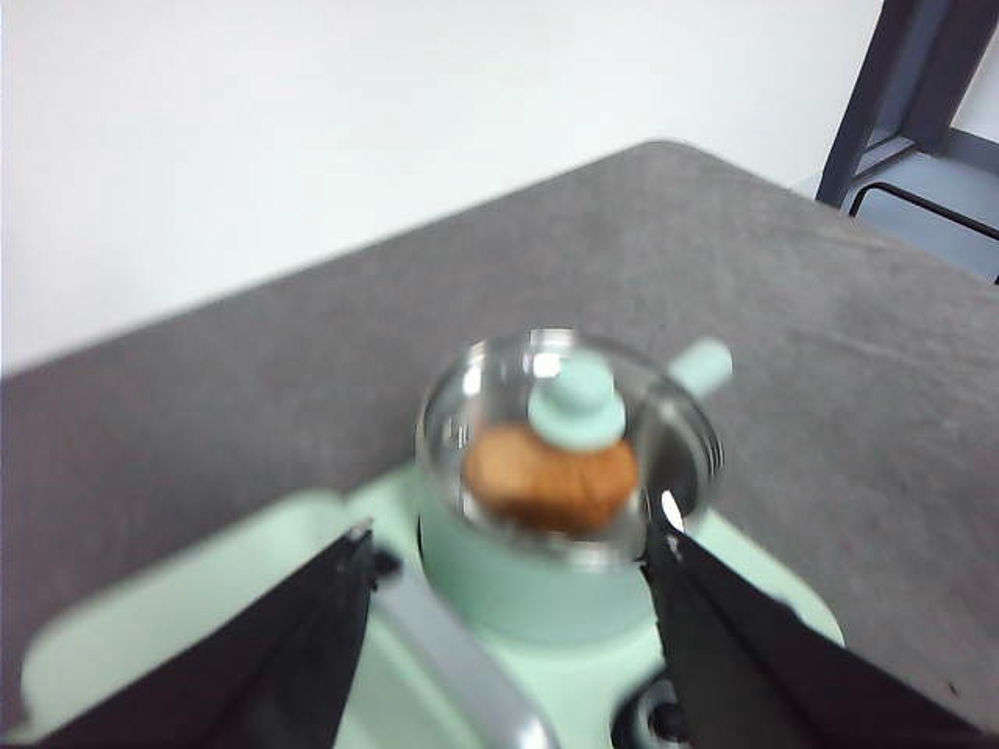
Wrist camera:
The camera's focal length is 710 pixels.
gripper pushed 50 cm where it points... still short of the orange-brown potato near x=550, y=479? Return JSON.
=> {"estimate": false}
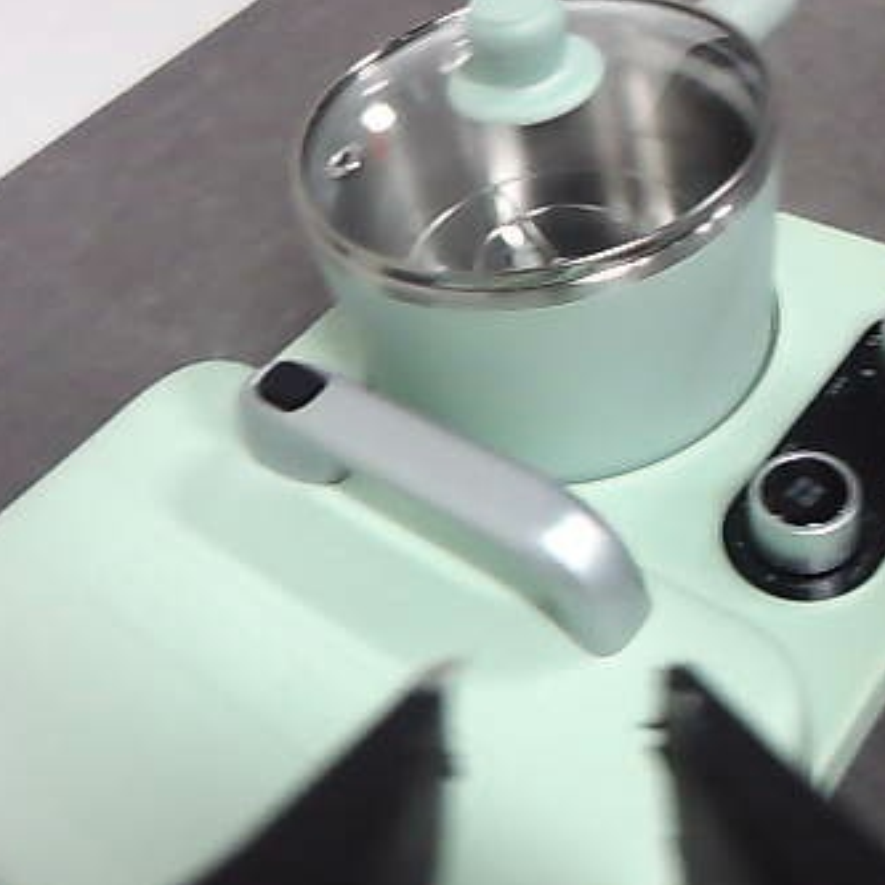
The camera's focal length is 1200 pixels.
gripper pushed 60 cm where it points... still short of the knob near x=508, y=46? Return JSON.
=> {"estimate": false}
